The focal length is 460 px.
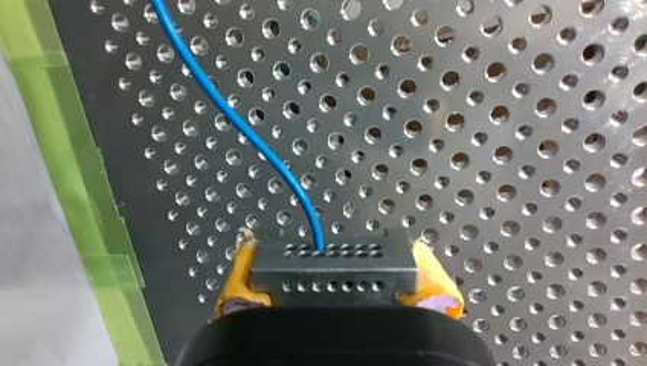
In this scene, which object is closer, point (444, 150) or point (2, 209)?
point (444, 150)

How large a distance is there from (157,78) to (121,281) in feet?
0.473

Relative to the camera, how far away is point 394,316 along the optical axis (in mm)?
81

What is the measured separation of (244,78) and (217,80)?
0.048 feet

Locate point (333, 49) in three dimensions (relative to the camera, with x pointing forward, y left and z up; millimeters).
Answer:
(223, -4, 71)

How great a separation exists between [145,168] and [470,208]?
0.186 metres

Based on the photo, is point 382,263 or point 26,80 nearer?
point 382,263

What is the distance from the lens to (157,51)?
0.242 meters

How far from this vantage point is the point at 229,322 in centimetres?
8.1

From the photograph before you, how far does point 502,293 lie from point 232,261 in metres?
0.159

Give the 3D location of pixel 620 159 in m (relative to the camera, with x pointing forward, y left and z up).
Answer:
(0.217, -0.138, 0.017)

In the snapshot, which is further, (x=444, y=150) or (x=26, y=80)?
(x=26, y=80)

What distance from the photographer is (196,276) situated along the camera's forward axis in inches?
11.68

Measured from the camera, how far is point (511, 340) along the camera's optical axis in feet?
0.871

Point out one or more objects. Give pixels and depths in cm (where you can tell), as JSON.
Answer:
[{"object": "connector", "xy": [336, 264], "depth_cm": 11.1}, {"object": "blue cable", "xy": [246, 128]}, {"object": "bench", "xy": [536, 153], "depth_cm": 22.2}]

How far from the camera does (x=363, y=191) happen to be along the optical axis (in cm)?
25.2

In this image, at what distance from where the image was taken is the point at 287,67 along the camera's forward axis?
234 millimetres

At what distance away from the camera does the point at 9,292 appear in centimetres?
35.3
